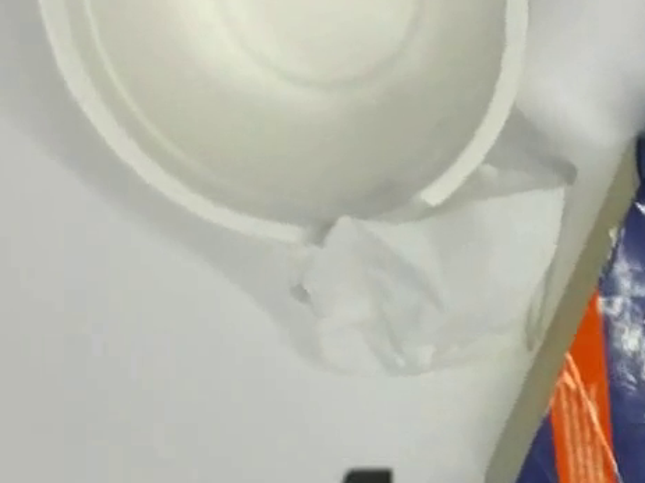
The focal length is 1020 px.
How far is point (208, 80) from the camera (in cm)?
37.0
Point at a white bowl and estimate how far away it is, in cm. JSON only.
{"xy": [289, 22], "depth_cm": 37.0}
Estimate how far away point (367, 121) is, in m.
0.375
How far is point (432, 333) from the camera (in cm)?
38.7
